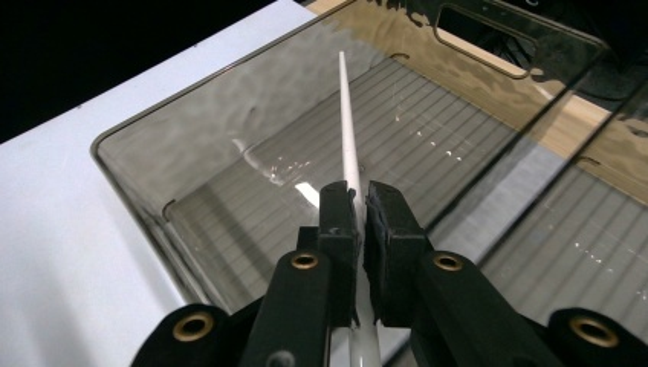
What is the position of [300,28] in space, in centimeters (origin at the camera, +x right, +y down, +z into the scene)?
(-1.6, -10.7, 22.7)

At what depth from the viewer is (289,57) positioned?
23.5cm

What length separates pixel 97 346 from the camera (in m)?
0.194

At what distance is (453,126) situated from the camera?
0.867 ft

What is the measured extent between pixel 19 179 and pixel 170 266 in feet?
0.749

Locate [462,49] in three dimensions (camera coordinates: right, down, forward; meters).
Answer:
(0.114, -0.110, 0.272)

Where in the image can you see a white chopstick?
[347,115]

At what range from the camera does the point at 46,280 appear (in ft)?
0.715

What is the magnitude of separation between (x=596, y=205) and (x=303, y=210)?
0.643 feet

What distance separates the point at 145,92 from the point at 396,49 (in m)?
0.240

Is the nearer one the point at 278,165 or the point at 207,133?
the point at 207,133

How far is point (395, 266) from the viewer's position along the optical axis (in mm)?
74

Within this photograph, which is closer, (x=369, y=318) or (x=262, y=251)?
(x=369, y=318)

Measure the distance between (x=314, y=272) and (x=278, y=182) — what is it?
0.184 meters

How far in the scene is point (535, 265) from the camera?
0.659 ft

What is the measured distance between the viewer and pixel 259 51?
0.712 ft

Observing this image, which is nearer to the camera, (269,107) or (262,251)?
(262,251)

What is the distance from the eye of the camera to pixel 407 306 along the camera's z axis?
0.076 metres
